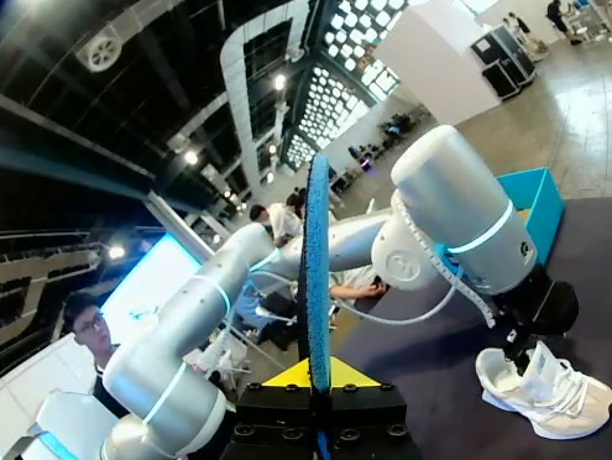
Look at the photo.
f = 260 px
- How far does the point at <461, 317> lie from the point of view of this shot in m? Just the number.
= 0.56
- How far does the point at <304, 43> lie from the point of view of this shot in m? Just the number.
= 5.88
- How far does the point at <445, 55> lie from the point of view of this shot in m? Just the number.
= 3.89
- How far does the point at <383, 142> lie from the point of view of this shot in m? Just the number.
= 7.05
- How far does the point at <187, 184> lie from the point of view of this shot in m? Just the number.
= 7.33
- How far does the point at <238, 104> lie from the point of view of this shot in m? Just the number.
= 5.94
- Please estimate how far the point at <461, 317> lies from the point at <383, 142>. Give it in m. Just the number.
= 7.29
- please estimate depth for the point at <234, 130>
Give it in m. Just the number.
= 6.77
